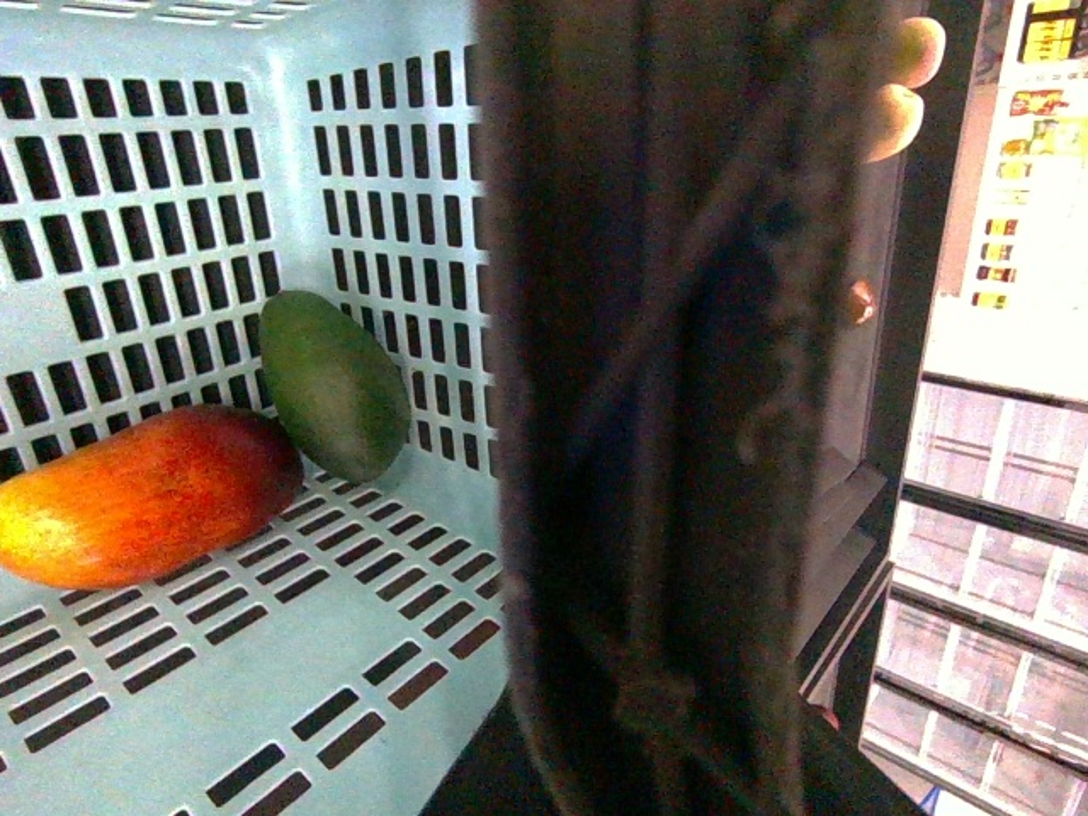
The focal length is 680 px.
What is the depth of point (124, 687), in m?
0.237
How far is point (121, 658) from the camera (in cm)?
24.8
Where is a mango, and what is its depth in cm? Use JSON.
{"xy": [145, 495], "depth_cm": 25.5}
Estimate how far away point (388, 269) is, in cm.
29.6
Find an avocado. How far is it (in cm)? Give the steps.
Position in the image: (330, 385)
Endpoints: (261, 318), (398, 455)
Apparent span = √((398 − 261)² + (455 − 318)²) = 194 px
Physical span ≈ 8.7 cm
Distance = focal length × physical span ÷ apparent span = 680 × 8.7 ÷ 194 = 30.5 cm
